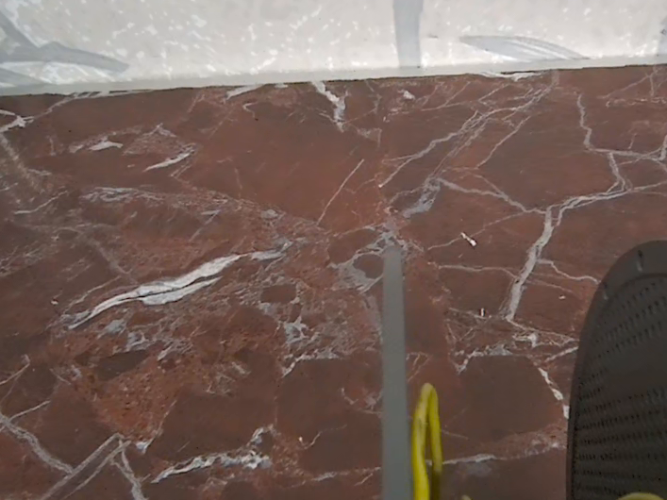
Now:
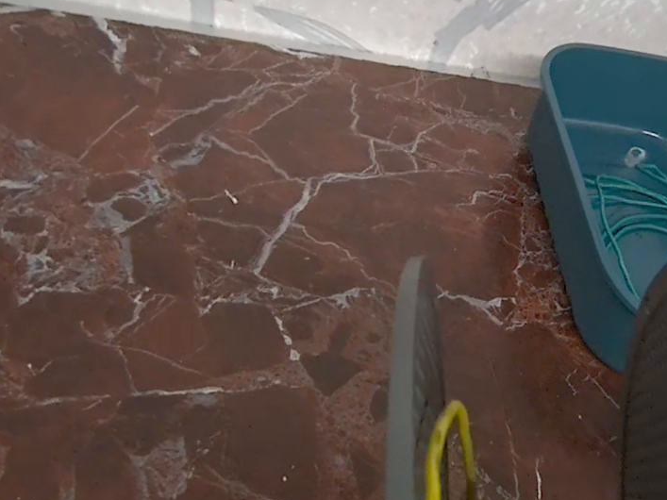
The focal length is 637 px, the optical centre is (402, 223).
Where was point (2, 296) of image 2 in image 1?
[267, 368]
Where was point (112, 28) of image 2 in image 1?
[330, 89]
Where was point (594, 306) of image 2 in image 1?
out of view
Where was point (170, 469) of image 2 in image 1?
out of view
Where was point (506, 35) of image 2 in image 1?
out of view
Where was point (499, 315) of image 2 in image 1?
out of view
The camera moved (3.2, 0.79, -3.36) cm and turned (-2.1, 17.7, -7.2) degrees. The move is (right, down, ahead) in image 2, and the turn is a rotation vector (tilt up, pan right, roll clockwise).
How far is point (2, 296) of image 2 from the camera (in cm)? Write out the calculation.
Same point in image 1: (267, 368)
Lens distortion: small, but non-square pixels can throw off triangulation
Depth by eye: about 32.8 cm
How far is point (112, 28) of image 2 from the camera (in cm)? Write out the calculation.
Same point in image 1: (330, 89)
Lens distortion: small, but non-square pixels can throw off triangulation
Depth by eye: about 47.8 cm
